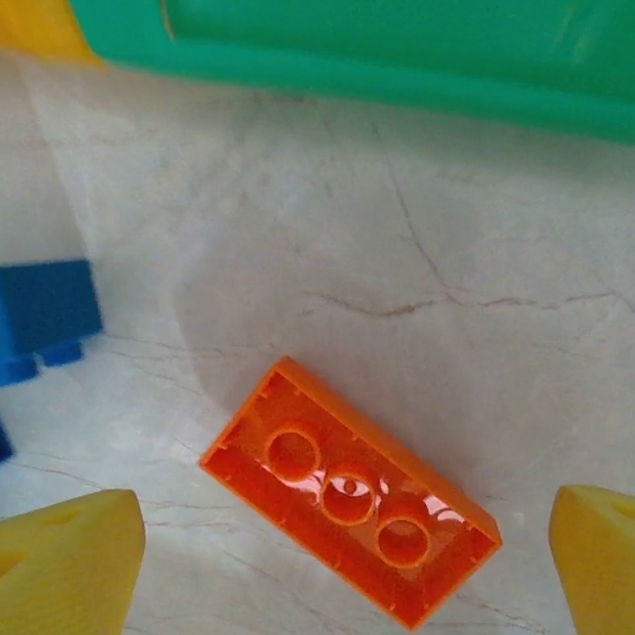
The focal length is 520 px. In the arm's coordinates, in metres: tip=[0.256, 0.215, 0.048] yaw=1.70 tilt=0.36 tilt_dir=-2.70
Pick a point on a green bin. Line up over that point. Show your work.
Green bin: pixel (449, 53)
Where the gripper would land: (356, 465)
Offset right in the image ≈ 0.018 m
Offset up in the image ≈ 0.075 m
Image right, in the arm's axes = (cos(yaw), sin(yaw)) = (cos(1.70), sin(1.70)) = (-0.129, 0.992)
Image up, in the arm's axes = (-sin(yaw), cos(yaw)) = (-0.992, -0.129)
Move = offset right × image right + offset up × image up = 0.018 × (-0.129, 0.992) + 0.075 × (-0.992, -0.129) = (-0.077, 0.008) m
Goal = tip + move = (0.256, 0.215) + (-0.077, 0.008) = (0.179, 0.223) m
Length of the move = √((-0.077)² + 0.008²) = 0.077 m
Lined up to begin with (within 0.02 m)? 0.077 ≥ 0.02, so no
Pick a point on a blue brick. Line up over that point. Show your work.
Blue brick: pixel (5, 318)
Where the gripper would land: (356, 465)
Offset right in the image ≈ -0.066 m
Offset up in the image ≈ 0.035 m
Image right, in the arm's axes = (cos(yaw), sin(yaw)) = (cos(1.70), sin(1.70)) = (-0.129, 0.992)
Image up, in the arm's axes = (-sin(yaw), cos(yaw)) = (-0.992, -0.129)
Move = offset right × image right + offset up × image up = -0.066 × (-0.129, 0.992) + 0.035 × (-0.992, -0.129) = (-0.026, -0.070) m
Goal = tip + move = (0.256, 0.215) + (-0.026, -0.070) = (0.230, 0.145) m
Length of the move = √((-0.026)² + (-0.070)²) = 0.075 m
Lined up to begin with (within 0.02 m)? 0.075 ≥ 0.02, so no
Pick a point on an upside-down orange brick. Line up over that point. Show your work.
Upside-down orange brick: pixel (349, 492)
Where the gripper would land: (356, 465)
Offset right in the image ≈ -0.001 m
Offset up in the image ≈ -0.008 m
Image right, in the arm's axes = (cos(yaw), sin(yaw)) = (cos(1.70), sin(1.70)) = (-0.129, 0.992)
Image up, in the arm's axes = (-sin(yaw), cos(yaw)) = (-0.992, -0.129)
Move = offset right × image right + offset up × image up = -0.001 × (-0.129, 0.992) + (-0.008) × (-0.992, -0.129) = (0.008, 0.000) m
Goal = tip + move = (0.256, 0.215) + (0.008, 0.000) = (0.264, 0.215) m
Length of the move = √(0.008² + 0.000²) = 0.008 m
Lined up to begin with (within 0.02 m)? 0.008 < 0.02, so yes
